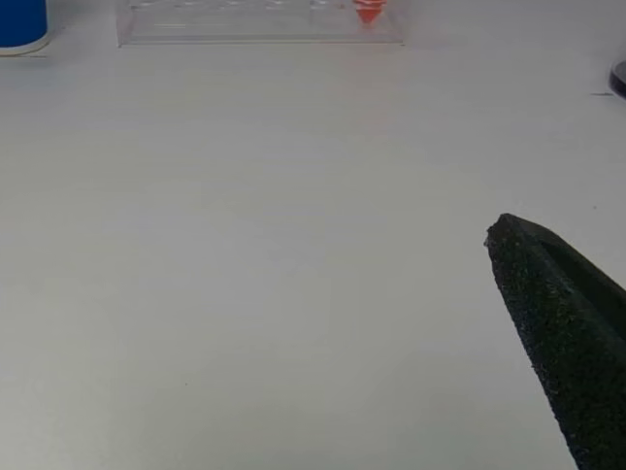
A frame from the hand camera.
Which one is less deep in the scene, the spot at pixel (x=322, y=76) or the spot at pixel (x=539, y=430)?
The spot at pixel (x=539, y=430).
How far does the camera sit from the spot at pixel (x=332, y=250) in cm?
Approximately 32.8 centimetres.
I need to know: is the spot at pixel (x=180, y=236) nearer the camera than the spot at pixel (x=442, y=141) is?
Yes.
What distance separates the spot at pixel (x=93, y=315) from the camera in cm?
Approximately 27.7 centimetres.
Could you work out the distance between the spot at pixel (x=93, y=315) and the spot at pixel (x=180, y=236) in cm?
Approximately 6.8 centimetres.
